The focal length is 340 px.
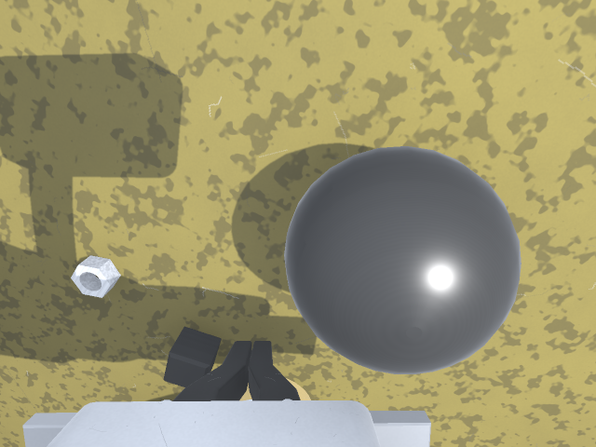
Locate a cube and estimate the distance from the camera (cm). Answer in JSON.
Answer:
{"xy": [191, 357], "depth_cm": 15.4}

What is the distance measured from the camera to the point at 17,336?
18.6 cm

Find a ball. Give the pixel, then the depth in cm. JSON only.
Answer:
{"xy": [402, 260], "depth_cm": 7.2}

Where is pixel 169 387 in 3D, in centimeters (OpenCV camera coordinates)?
(-7.2, 9.2, 19.0)

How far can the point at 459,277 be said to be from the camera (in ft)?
0.234

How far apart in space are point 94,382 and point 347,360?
146 mm

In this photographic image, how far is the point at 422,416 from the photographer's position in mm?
99

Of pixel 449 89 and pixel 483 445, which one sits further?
pixel 483 445

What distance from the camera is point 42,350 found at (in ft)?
0.618

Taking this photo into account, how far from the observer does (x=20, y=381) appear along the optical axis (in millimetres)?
202

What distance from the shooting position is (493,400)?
0.168 m

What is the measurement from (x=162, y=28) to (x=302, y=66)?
48mm

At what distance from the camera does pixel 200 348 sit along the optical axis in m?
0.159

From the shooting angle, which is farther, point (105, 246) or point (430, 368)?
point (105, 246)

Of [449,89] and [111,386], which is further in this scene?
[111,386]

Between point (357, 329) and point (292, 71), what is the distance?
0.086 meters

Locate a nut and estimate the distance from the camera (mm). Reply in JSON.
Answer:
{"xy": [91, 280], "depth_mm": 159}

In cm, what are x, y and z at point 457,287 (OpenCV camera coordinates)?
(3.4, 1.3, 7.2)

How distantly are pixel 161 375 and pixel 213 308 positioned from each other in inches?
2.36

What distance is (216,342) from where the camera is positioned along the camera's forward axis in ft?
0.543
